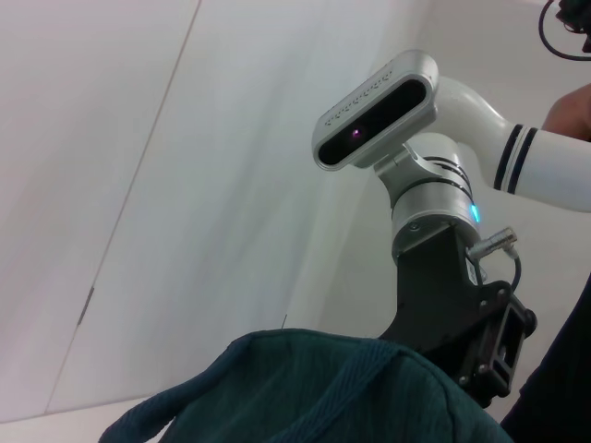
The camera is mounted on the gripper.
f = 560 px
**Question:** From the camera's point of view, is pixel (267,243) more than 200 centimetres away? True or false?
**Answer:** false

**Question:** What's the depth of pixel (331,302) in this frame? Report lengths in centimeters.
**Answer:** 168.5 centimetres

**Question:** Any idea how far pixel (112,75) is from pixel (58,320)? Report lengths in centimeters.
**Answer:** 25.6 centimetres

**Question:** Is the camera closer to pixel (348,305) than to pixel (112,75)? True or false?
**Answer:** false

